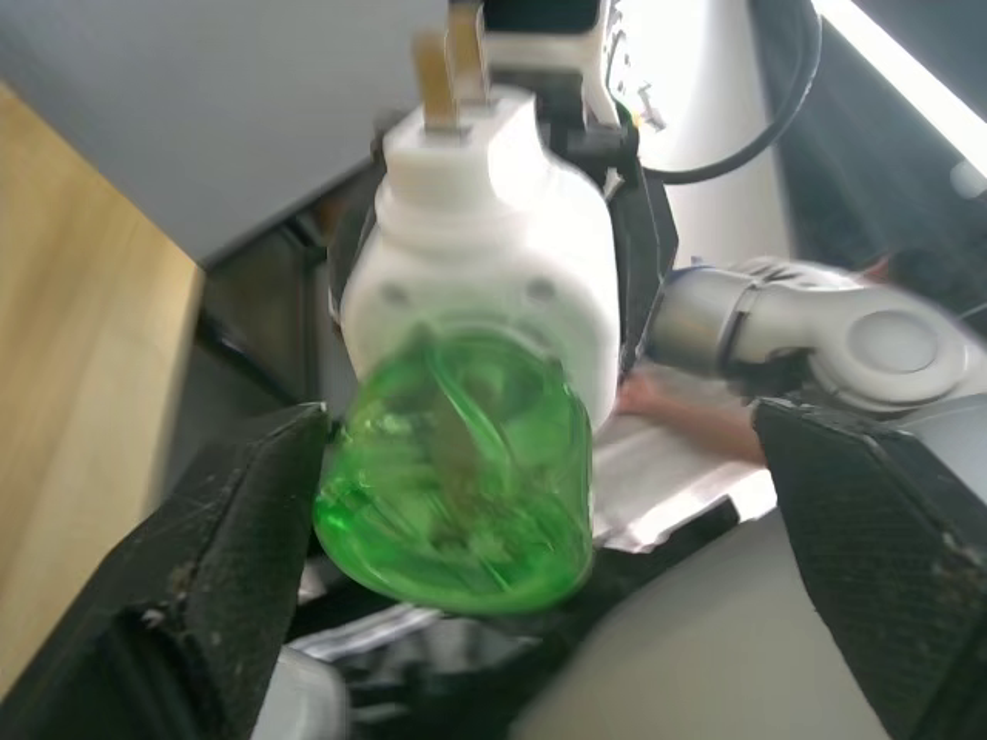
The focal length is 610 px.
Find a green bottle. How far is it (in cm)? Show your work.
Position in the image: (454, 500)
Edge pixels: (453, 336), (453, 611)
Span in pixels = 611 - 336 = 275 px
True span ≈ 4.2 cm
Depth = focal length * true span / span in pixels = 610 * 4.2 / 275 = 9.3 cm
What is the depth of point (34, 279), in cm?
35.7
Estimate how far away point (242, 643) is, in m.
0.068
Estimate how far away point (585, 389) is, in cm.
10.7
